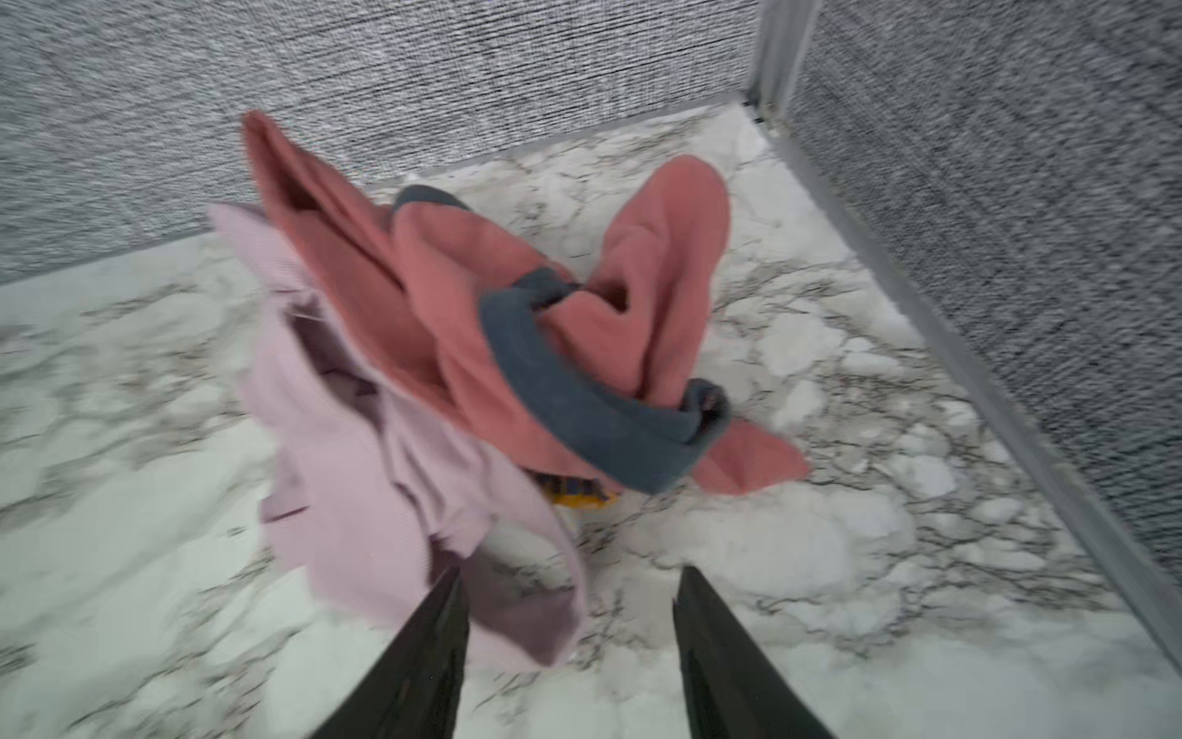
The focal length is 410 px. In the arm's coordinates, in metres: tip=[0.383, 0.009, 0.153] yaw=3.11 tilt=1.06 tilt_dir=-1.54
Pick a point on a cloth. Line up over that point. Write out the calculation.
Cloth: at (404, 273)
Where the gripper would land: (599, 621)
Error right in the picture ≈ -0.066 m
Error up in the picture ≈ 0.107 m
Picture right, in the arm's axes = (cos(yaw), sin(yaw)) = (cos(3.11), sin(3.11)) = (-1.000, 0.032)
Picture up, in the arm's axes = (-sin(yaw), cos(yaw)) = (-0.032, -1.000)
Move = error right × picture right + error up × picture up = -0.066 × (-1.000, 0.032) + 0.107 × (-0.032, -1.000) = (0.063, -0.109) m
Target = tip + move = (0.383, 0.009) + (0.063, -0.109) = (0.446, -0.100) m
Distance to move = √(0.063² + (-0.109)²) = 0.126 m
Lined up before moving (within 0.02 m)? 0.126 ≥ 0.02, so no
